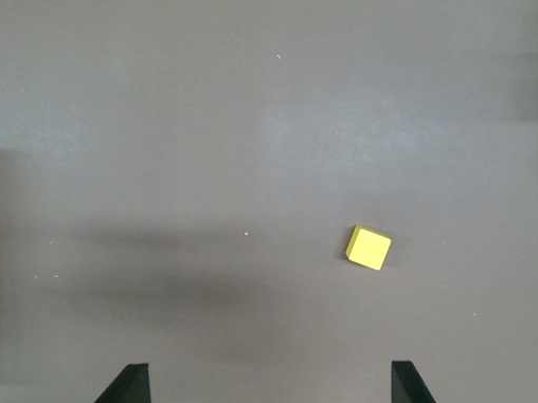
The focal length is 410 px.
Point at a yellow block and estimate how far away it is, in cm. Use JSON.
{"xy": [370, 245], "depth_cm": 60.3}
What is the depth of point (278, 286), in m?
0.658
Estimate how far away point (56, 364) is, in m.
0.678
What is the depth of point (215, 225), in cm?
64.7
